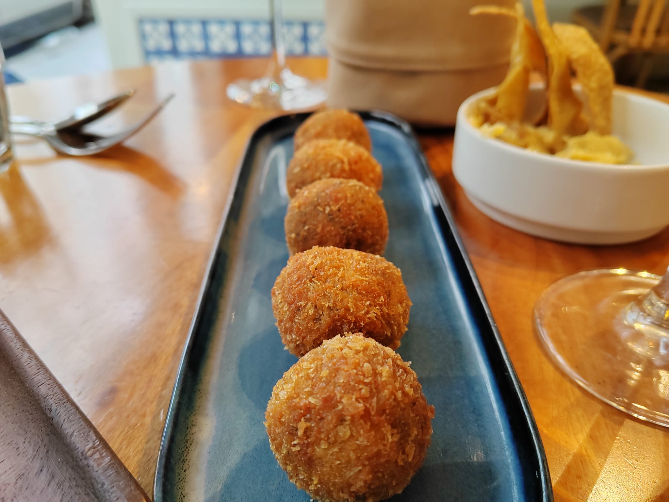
camera depth of the wine glass base at (x=278, y=92) - 49 cm
measured depth of the fried crisp garnish at (x=518, y=69) - 34 cm
shallower of the tortilla chip at (x=590, y=74) and the metal fork at (x=79, y=136) - the tortilla chip
lens-to-point at (x=420, y=312) distance - 28 cm
estimated depth of the point at (x=325, y=309) - 25 cm
